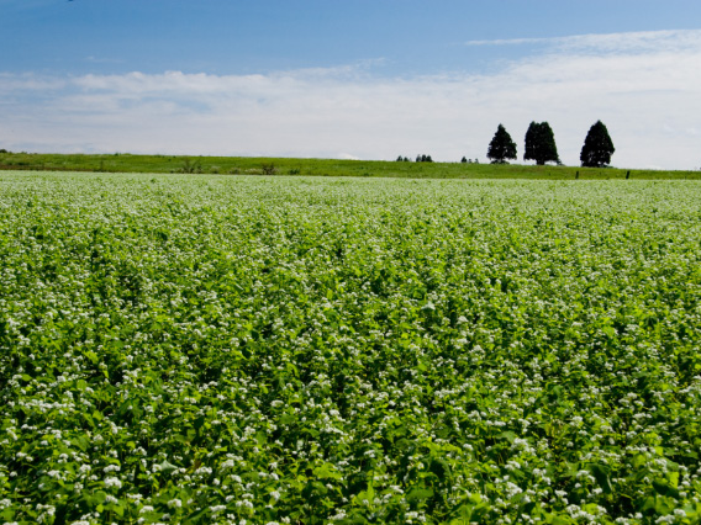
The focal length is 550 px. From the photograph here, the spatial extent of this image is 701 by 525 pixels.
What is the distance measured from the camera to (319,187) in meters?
41.7

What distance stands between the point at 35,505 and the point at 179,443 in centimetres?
175

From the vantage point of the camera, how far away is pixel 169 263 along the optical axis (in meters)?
15.8

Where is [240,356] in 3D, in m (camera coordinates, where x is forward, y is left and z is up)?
(9.69, 1.93, -1.65)

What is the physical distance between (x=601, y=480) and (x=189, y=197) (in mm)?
27275

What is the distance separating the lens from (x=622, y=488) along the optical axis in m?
6.64

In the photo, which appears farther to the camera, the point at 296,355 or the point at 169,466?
the point at 296,355

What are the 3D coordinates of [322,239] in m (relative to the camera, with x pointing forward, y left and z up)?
(19.75, 0.99, 0.81)

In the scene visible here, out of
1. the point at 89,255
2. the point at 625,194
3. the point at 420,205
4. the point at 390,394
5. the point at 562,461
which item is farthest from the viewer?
the point at 625,194

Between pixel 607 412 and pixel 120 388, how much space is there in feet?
25.6

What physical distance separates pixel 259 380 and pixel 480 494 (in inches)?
184

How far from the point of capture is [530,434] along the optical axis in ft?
26.8

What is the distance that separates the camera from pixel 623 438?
7.82 m

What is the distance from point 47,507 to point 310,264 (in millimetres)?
11052

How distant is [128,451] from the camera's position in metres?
7.51

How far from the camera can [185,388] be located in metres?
8.72

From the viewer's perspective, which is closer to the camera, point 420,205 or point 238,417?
point 238,417

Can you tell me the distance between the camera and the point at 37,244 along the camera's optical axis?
17453mm

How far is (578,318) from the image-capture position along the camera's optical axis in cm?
1271

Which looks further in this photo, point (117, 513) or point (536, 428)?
point (536, 428)

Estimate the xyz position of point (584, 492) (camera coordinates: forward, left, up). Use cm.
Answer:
(636, -271, -267)

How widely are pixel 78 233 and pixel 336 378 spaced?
12734 mm

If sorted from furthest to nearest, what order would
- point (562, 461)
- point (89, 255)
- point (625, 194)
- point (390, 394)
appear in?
1. point (625, 194)
2. point (89, 255)
3. point (390, 394)
4. point (562, 461)
